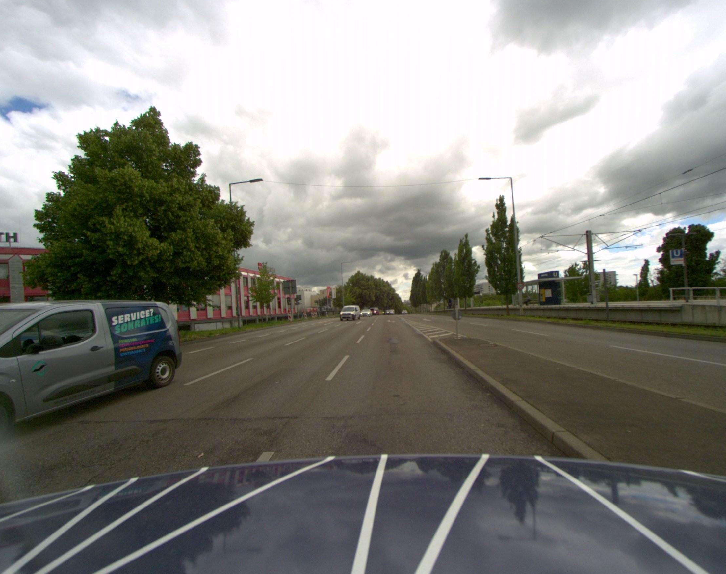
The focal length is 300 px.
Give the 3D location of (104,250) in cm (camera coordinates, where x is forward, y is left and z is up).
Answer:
(1340, 1058, 148)

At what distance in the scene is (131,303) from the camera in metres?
18.5

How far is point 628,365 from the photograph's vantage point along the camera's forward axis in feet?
21.8

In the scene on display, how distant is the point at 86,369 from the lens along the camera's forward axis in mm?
4886

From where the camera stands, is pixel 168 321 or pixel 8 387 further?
pixel 168 321

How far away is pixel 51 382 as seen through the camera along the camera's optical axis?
4397mm

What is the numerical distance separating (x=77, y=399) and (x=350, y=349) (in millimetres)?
7373

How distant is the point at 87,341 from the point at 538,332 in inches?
616

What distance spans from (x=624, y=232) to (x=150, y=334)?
108 ft

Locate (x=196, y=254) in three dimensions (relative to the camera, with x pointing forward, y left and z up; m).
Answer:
(15.08, 7.84, 1.51)

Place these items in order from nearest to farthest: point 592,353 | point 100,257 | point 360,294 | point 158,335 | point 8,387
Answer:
point 8,387, point 158,335, point 592,353, point 100,257, point 360,294

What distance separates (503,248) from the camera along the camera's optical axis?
25.0 m

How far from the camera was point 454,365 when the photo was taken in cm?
739

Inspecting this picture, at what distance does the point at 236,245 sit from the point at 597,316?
26254 mm

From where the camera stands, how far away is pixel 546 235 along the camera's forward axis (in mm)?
24502

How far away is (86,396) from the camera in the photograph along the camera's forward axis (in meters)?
4.80

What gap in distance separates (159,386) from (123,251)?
9.14 m

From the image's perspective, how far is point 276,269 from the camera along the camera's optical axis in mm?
57274

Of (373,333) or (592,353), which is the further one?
(373,333)

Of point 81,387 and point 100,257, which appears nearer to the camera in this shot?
point 81,387

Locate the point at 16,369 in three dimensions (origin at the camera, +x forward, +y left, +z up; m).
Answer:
(4.11, 4.37, -1.07)

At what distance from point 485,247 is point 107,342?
91.3 ft

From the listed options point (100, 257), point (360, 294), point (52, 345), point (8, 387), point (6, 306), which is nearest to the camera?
point (8, 387)
